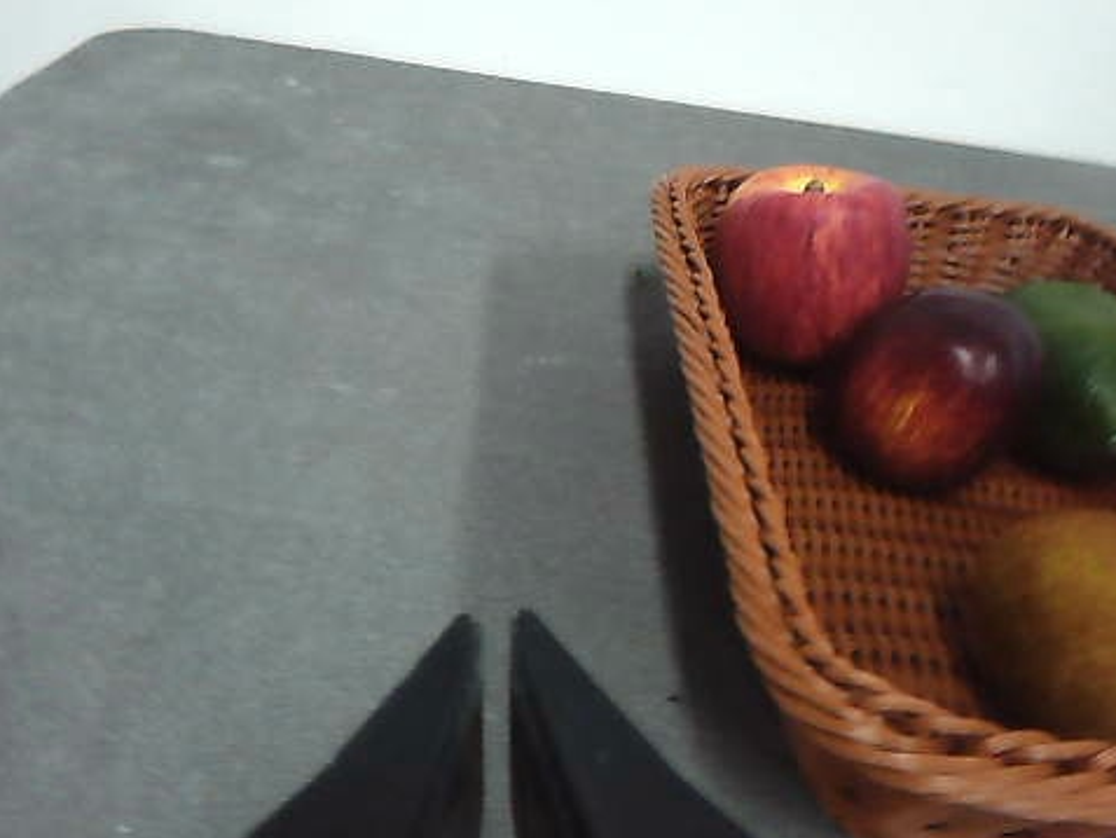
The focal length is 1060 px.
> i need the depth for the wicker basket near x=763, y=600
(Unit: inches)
8.6 inches
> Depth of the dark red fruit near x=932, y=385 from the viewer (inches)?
12.5 inches
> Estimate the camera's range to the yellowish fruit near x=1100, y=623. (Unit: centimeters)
24.9 centimeters
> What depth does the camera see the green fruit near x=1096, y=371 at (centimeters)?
33.8 centimeters
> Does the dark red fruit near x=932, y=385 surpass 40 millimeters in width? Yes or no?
yes
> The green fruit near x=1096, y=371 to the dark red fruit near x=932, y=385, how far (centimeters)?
6.3 centimeters
